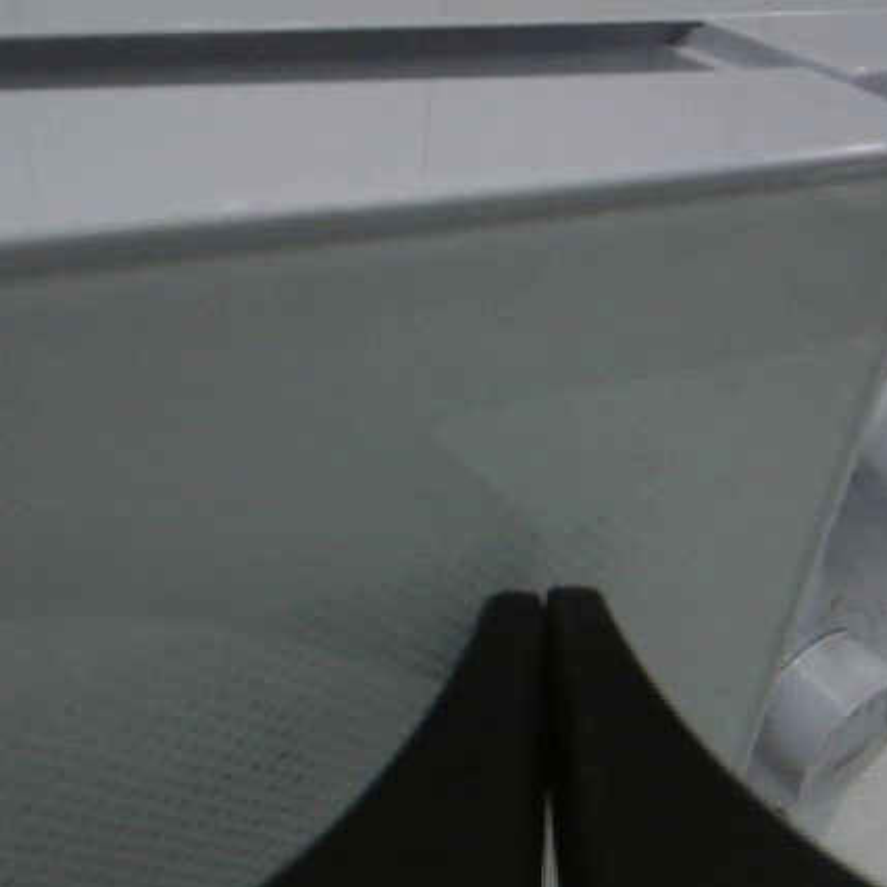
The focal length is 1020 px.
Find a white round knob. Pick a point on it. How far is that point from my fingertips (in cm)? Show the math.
Where the fingertips would meet: at (543, 724), depth ≈ 12.1 cm
White round knob: at (835, 706), depth ≈ 23.3 cm
Forward = object depth − fingertip depth = 23.3 − 12.1 = 11.2 cm
Right of the fingertips ≈ 6.6 cm
Down from the fingertips ≈ 2.5 cm
Total distance = √(forward² + right² + down²) = √(11.2² + 6.6² + 2.5²) = 13.2 cm
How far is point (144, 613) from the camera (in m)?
0.098
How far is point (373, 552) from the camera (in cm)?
11.0
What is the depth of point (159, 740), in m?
0.107
